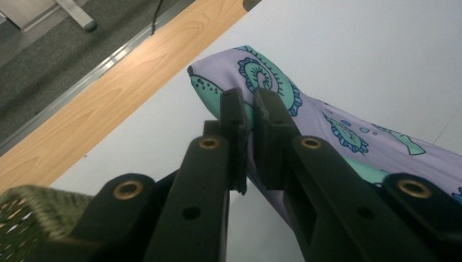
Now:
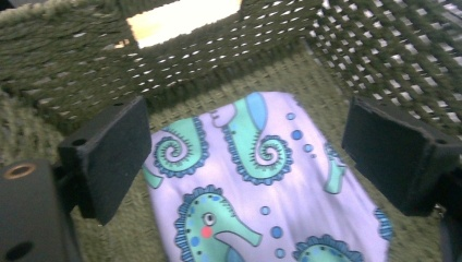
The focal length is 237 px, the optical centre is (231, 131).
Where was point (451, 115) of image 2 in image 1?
out of view
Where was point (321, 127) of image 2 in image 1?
out of view
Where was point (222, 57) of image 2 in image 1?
out of view
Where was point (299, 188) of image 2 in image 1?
out of view
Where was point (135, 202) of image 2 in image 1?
out of view
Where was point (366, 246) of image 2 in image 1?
out of view
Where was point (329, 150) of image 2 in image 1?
out of view
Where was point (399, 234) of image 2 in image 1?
out of view
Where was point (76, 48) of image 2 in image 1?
out of view
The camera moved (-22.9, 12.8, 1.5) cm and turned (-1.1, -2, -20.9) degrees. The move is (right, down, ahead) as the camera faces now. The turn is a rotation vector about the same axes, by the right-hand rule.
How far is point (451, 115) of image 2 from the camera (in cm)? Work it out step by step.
In image 1: out of view, so can't triangulate
Depth ≈ 15.4 cm
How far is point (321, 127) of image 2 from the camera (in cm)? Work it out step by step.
In image 1: out of view, so can't triangulate
Depth ≈ 22.0 cm
